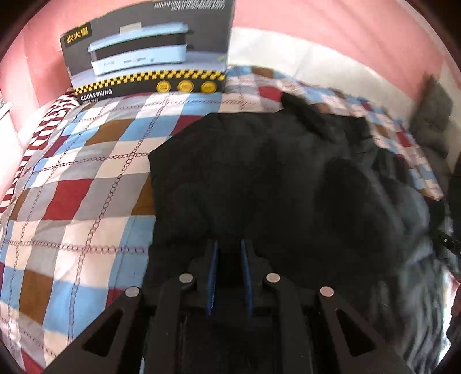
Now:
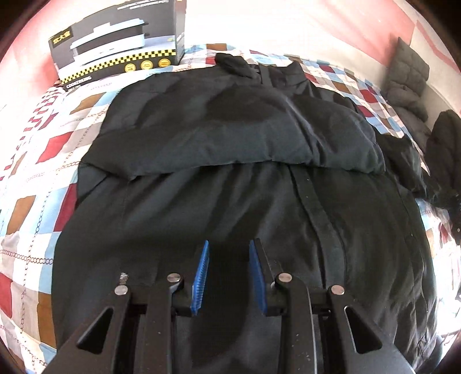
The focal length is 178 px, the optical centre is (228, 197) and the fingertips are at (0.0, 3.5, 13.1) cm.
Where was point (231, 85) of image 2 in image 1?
[313, 147]
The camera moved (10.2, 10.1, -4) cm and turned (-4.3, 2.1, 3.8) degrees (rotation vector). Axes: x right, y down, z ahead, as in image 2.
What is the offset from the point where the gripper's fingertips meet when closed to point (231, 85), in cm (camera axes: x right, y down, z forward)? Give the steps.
In image 1: (313, 147)
Lens distortion: too large to triangulate
Depth by eye ≈ 24.6 cm
Right of the camera ≈ 0.5 cm
Down from the camera ≈ -18.1 cm
Offset = (right, down, depth) - fingertips = (0.5, -18.1, 24.6) - (0.0, 3.5, 13.1) = (0.5, -21.6, 11.5) cm
Would the fingertips close on that exact spot? no
